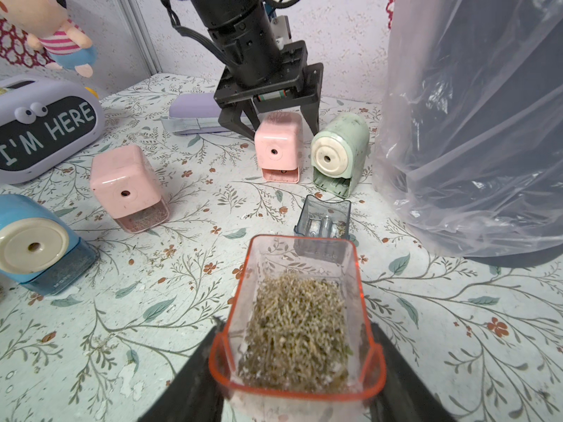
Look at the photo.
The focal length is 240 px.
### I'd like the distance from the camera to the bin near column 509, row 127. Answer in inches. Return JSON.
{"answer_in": 5.8}

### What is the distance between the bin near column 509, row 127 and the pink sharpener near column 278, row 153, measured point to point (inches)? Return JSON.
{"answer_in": 8.6}

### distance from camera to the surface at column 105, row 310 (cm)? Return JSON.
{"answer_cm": 24.7}

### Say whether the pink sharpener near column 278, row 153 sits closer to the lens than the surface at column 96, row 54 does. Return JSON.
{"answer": true}

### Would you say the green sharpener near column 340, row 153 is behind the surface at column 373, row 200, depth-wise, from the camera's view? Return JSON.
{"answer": false}

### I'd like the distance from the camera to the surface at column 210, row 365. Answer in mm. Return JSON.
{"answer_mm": 79}

